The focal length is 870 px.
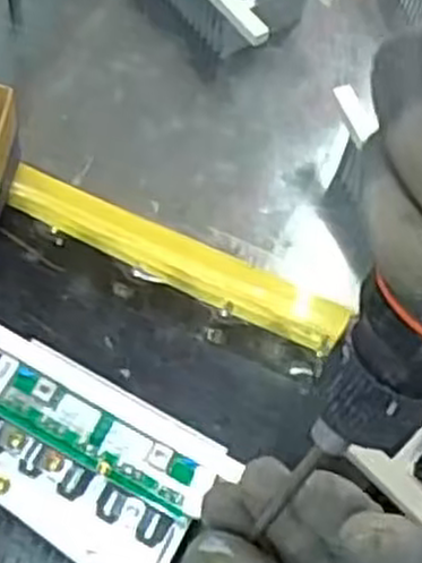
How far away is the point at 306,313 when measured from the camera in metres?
0.547

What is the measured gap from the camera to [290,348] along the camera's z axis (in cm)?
53.1

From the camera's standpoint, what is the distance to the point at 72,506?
1.419 ft

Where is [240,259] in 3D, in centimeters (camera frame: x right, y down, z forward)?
(1.9, -1.4, 56.0)

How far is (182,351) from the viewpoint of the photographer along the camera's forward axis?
523 mm

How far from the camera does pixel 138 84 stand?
2.026 feet

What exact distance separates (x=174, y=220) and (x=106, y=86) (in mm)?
124

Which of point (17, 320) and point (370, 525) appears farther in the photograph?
point (17, 320)

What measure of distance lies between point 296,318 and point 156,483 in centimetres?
15.5

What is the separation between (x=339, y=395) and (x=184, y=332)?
0.281 m

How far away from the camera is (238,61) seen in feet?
2.109

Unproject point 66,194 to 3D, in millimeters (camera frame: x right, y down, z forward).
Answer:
(-95, -57, 564)

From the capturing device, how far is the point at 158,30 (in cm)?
67.0

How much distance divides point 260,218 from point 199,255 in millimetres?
52

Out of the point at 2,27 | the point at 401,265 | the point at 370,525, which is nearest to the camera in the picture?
the point at 401,265

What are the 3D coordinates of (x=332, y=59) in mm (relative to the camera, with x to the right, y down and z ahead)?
(92, -168, 649)

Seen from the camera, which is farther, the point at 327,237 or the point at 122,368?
the point at 327,237

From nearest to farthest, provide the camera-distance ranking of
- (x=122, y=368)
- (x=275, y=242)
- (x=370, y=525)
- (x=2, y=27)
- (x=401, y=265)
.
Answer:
(x=401, y=265)
(x=370, y=525)
(x=122, y=368)
(x=275, y=242)
(x=2, y=27)

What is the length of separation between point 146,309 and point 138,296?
0.40 inches

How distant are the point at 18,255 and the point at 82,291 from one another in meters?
0.047

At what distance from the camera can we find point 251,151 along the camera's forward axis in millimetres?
601

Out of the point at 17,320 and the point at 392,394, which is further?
the point at 17,320

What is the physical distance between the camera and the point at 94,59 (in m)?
0.629
